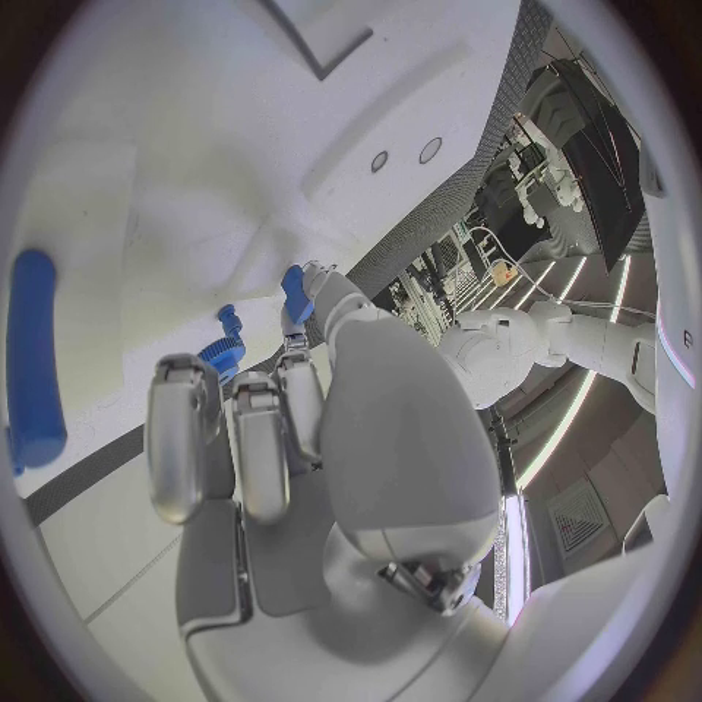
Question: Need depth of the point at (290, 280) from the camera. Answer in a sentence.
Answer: The distance from the camera to the point at (290, 280) is 13.3 cm.

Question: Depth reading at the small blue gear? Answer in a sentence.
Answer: The distance from the camera to the small blue gear is 15.2 cm.

